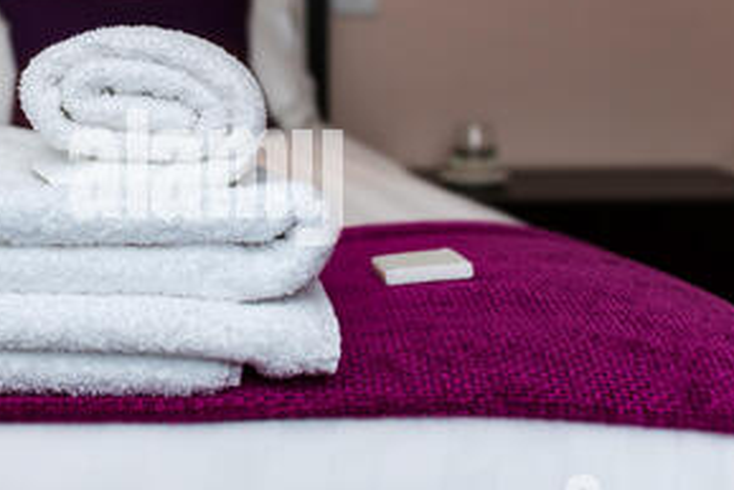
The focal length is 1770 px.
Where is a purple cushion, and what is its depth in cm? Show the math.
Position in the image: (125, 8)
Edges: (8, 26), (250, 3)
Apparent span = sqrt((250 - 8)^2 + (26 - 3)^2) = 243 px
Actual span ≈ 32.6 cm
Depth = focal length * actual span / apparent span = 1770 * 32.6 / 243 = 237.5 cm
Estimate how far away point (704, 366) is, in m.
1.35
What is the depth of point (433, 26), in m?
2.99
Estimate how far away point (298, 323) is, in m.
1.29
